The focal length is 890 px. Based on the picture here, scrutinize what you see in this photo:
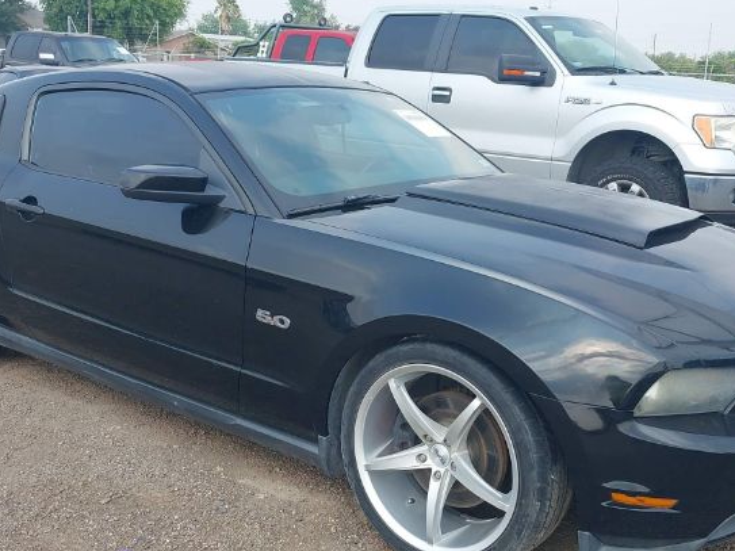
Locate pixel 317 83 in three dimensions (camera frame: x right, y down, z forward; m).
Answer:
(-0.22, -0.85, 3.98)

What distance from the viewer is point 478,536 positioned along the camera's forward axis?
2699 millimetres

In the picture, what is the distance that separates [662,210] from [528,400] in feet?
4.35

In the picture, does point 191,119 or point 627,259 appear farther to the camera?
point 191,119

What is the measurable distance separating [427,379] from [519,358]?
42 centimetres

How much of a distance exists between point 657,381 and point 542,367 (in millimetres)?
308

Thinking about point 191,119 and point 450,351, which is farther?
point 191,119

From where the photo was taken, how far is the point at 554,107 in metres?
6.98

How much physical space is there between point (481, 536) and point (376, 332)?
0.71 m

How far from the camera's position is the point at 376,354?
9.19 ft

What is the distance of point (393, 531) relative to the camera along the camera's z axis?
9.23 feet

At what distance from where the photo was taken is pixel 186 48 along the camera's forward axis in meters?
57.8

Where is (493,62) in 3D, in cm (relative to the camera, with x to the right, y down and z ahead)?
(105, -176, 739)

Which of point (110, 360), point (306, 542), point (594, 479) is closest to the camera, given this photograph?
point (594, 479)

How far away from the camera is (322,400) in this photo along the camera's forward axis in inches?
116

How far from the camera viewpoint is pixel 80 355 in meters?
3.77

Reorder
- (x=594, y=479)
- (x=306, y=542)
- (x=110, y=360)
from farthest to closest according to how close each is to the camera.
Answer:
(x=110, y=360) > (x=306, y=542) > (x=594, y=479)

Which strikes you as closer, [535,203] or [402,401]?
[402,401]

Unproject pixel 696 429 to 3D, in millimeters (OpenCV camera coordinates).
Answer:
(892, 418, 2360)

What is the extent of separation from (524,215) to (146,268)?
1.41 m

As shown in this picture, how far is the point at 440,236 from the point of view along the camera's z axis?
2920 mm

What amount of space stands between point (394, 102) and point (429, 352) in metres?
1.89

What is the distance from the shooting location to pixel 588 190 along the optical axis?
3.69 metres
